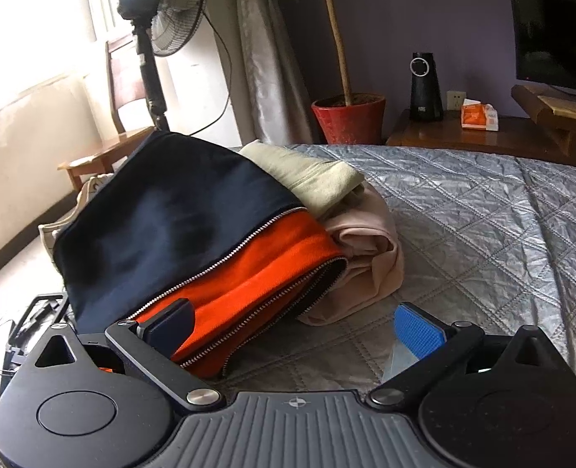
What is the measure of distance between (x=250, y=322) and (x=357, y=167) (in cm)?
32.3

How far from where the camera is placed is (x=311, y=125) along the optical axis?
1136 millimetres

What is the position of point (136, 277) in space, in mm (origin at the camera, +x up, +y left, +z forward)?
(-36, 125, 234)

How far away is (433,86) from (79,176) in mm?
1492

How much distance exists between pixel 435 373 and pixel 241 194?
221 millimetres

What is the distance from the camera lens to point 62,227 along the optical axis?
0.956ft

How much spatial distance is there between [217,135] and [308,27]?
603 millimetres

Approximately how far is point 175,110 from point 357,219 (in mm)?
1134

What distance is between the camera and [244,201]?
254 mm

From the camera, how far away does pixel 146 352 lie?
0.080m

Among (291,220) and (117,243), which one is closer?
(291,220)

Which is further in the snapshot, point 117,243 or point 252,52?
point 252,52

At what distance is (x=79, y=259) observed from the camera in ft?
0.932

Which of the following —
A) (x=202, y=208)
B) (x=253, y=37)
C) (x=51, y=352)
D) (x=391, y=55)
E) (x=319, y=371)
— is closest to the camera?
(x=51, y=352)

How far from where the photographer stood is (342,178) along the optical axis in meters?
0.245

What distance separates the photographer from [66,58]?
155.1 centimetres

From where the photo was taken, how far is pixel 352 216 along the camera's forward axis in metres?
0.246

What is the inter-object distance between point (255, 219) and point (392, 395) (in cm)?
18.6

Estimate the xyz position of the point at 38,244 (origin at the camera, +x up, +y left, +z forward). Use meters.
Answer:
(-0.070, 1.634, 1.550)

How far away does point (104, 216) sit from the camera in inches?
11.38

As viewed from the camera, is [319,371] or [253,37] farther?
[253,37]

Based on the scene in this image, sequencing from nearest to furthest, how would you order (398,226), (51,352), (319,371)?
(51,352) < (319,371) < (398,226)

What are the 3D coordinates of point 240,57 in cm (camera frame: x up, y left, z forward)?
(64.9, 18.0, 100.9)
